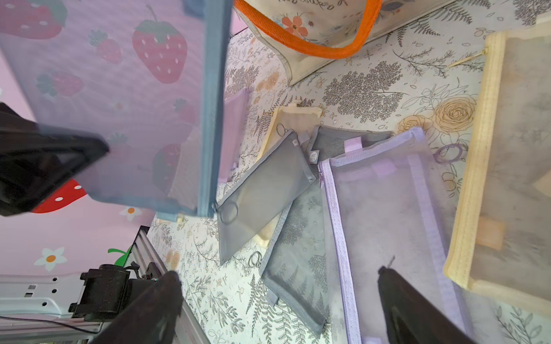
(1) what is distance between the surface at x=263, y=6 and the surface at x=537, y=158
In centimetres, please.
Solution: approximately 30.6 cm
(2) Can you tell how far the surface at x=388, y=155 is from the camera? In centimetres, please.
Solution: approximately 25.3 cm
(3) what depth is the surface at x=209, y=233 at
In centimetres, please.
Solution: approximately 47.8 cm
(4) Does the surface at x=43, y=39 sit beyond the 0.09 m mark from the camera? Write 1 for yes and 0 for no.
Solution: 1
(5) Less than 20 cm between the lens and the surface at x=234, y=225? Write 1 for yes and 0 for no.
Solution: 0
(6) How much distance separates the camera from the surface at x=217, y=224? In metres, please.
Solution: approximately 0.469 m
